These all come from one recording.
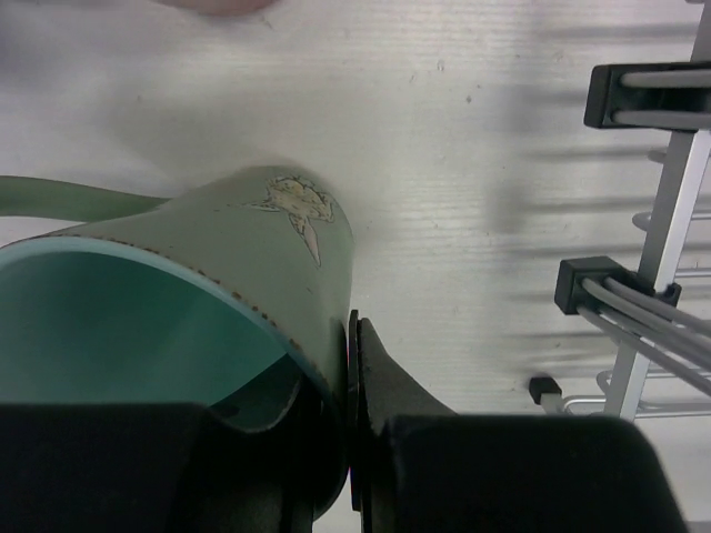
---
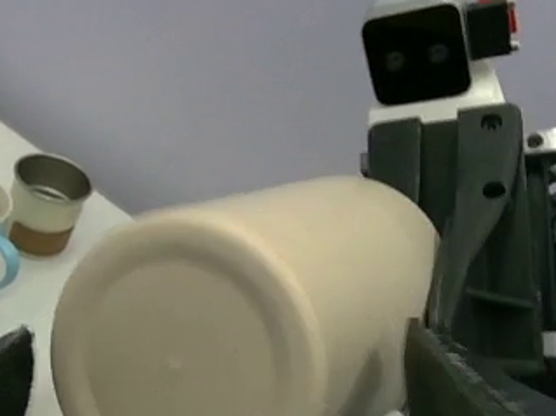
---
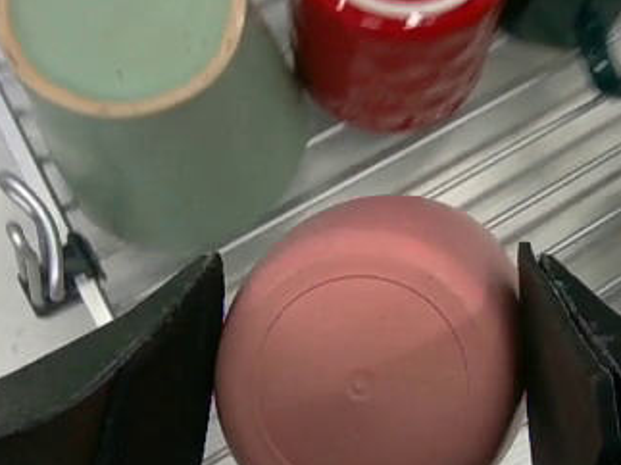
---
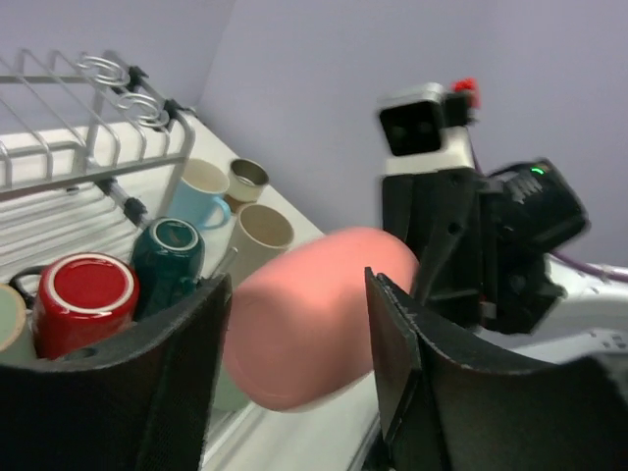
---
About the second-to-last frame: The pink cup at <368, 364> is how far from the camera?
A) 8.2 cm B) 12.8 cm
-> B
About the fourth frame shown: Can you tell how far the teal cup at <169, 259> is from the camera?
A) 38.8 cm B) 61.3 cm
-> A
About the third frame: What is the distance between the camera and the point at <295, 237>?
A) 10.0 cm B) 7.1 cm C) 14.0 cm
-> C
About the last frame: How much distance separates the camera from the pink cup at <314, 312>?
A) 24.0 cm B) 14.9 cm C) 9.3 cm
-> B
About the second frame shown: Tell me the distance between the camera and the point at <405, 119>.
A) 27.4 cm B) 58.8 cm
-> A
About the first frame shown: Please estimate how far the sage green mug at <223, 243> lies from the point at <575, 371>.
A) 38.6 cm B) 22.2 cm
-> B
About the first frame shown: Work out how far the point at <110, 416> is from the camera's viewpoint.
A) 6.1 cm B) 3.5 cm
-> B
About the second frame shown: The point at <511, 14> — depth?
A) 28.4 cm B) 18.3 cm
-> A
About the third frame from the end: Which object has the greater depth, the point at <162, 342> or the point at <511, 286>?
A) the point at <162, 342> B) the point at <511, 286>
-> B
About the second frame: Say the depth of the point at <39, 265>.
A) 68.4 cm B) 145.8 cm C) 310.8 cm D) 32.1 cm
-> A
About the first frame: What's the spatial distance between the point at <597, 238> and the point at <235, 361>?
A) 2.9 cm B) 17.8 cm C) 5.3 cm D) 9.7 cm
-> B
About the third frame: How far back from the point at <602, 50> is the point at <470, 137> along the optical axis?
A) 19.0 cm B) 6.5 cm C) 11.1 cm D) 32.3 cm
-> B
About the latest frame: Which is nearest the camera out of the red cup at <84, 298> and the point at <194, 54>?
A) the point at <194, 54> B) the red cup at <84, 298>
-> B
